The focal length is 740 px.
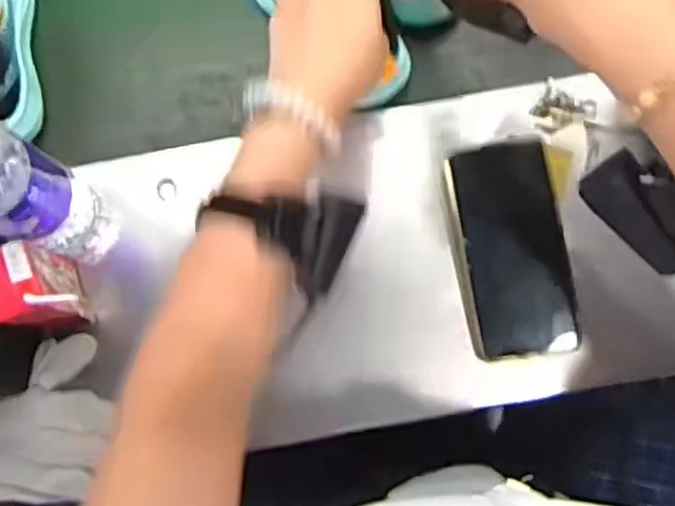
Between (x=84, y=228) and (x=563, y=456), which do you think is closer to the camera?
(x=84, y=228)

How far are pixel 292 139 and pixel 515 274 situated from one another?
219 millimetres

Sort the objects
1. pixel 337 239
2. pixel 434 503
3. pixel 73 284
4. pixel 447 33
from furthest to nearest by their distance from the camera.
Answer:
pixel 447 33 > pixel 73 284 > pixel 337 239 > pixel 434 503

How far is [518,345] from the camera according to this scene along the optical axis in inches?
21.26

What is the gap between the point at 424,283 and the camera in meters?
0.578

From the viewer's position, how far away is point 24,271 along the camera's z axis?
0.470m

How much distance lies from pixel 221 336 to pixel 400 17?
0.336 m

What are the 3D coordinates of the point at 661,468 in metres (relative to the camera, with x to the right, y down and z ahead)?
(0.274, 0.183, 0.622)

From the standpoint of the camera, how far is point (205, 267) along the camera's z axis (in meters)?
0.407

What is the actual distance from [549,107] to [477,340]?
0.187m

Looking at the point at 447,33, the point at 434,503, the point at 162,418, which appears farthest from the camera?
the point at 447,33

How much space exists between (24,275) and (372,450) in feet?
1.035

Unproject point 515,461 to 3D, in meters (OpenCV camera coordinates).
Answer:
(0.153, 0.180, 0.634)

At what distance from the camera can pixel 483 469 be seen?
0.587 metres

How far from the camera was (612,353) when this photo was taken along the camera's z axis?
0.544m

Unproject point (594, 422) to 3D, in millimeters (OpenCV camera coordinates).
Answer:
(221, 146, 632)

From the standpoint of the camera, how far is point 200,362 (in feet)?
1.266

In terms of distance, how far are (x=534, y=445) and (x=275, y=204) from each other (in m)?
0.356

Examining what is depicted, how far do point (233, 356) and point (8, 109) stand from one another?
0.296 m

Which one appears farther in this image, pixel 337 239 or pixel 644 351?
pixel 644 351

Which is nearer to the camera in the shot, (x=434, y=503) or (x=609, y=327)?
(x=434, y=503)

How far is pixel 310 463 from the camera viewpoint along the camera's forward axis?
59.6cm

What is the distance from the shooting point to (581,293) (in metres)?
0.540
